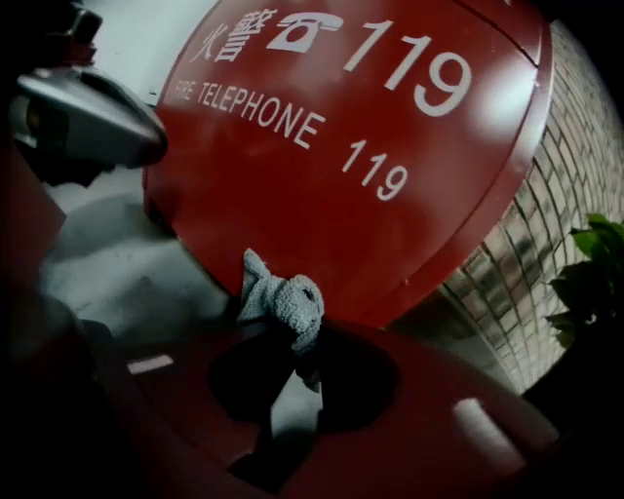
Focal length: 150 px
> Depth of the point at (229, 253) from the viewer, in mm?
Approx. 97 millimeters.
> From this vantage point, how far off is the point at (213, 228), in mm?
Approx. 94 millimeters.
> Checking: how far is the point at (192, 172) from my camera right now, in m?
Approx. 0.086 meters.
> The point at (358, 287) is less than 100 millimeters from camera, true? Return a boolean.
True
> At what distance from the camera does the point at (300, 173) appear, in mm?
Approx. 71 millimeters.
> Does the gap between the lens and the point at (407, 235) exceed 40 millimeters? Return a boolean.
True
